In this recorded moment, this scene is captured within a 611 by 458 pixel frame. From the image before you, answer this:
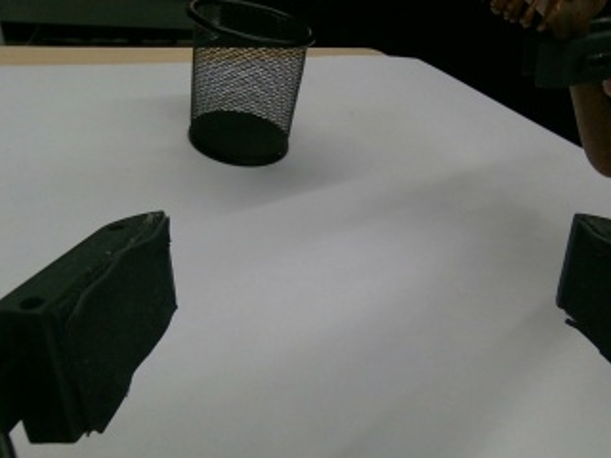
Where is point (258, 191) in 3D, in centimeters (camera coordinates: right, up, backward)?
(-3.4, 2.7, -30.9)

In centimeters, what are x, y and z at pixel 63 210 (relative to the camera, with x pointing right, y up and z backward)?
(-14.1, 1.1, -25.4)

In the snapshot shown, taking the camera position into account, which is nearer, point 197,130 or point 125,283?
point 125,283

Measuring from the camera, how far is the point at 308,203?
0.311m

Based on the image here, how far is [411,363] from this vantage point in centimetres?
21.9

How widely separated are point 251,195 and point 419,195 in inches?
5.76

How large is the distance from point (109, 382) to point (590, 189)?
518mm

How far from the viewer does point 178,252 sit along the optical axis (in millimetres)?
247

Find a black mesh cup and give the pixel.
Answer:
(245, 81)

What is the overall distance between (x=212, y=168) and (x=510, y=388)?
0.247m

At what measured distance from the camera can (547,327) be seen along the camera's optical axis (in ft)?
0.853

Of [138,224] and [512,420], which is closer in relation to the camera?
[138,224]

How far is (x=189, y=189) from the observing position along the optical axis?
0.967 ft

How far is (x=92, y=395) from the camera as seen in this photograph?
6.8 cm

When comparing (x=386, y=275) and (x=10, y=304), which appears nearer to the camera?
(x=10, y=304)

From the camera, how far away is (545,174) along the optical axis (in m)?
0.444

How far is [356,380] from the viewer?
0.672 feet

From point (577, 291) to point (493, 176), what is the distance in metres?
0.364
